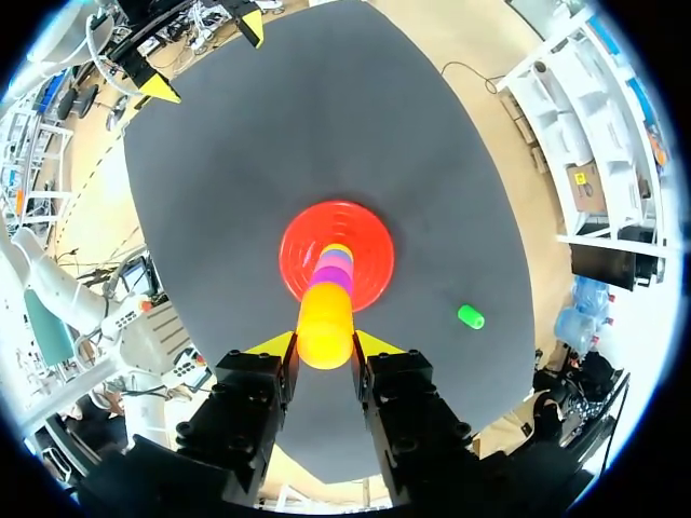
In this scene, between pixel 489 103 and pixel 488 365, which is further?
pixel 489 103

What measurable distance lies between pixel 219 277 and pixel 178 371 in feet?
1.061

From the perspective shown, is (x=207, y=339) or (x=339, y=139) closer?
(x=339, y=139)

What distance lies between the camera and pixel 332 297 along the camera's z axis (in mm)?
128

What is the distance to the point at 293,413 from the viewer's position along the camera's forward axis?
387 millimetres

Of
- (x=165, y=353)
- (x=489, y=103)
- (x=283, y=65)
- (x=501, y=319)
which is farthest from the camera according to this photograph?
(x=489, y=103)

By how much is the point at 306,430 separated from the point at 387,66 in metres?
0.749

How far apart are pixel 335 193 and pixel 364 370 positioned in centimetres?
28.2

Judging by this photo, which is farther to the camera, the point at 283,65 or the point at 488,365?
the point at 488,365

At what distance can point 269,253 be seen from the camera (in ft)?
1.142

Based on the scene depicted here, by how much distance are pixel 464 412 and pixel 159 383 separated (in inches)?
28.84

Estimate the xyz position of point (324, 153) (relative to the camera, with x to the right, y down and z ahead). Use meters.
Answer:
(-0.012, -0.150, 0.326)

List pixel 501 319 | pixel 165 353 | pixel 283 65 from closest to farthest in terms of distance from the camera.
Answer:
pixel 283 65
pixel 501 319
pixel 165 353

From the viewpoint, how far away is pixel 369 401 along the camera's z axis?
7.3cm

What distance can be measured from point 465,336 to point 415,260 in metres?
0.185

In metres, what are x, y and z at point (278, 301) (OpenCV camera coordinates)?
(-0.087, 0.080, 0.357)

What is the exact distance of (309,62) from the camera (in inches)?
11.92

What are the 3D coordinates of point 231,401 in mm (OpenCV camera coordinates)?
(-36, 53, 62)

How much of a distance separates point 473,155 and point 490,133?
1.049 metres

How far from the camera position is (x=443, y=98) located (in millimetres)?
300

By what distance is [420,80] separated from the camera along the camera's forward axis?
0.975 feet

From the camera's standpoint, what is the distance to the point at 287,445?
15.92 inches

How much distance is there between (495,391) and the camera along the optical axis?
1.189 ft
